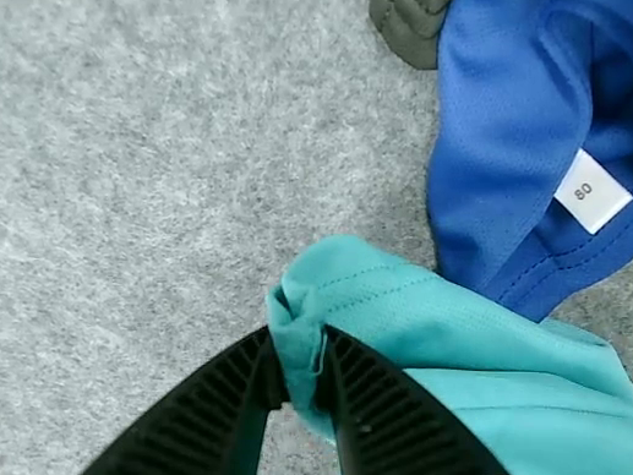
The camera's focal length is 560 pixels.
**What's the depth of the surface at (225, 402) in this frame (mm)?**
Roughly 101 millimetres

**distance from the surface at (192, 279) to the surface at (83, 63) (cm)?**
Roughly 7 centimetres

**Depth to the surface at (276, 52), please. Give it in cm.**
Roughly 15 centimetres

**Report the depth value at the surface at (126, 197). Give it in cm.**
Roughly 17 centimetres

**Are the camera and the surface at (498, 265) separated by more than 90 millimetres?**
Yes

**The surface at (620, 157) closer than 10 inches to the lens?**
Yes

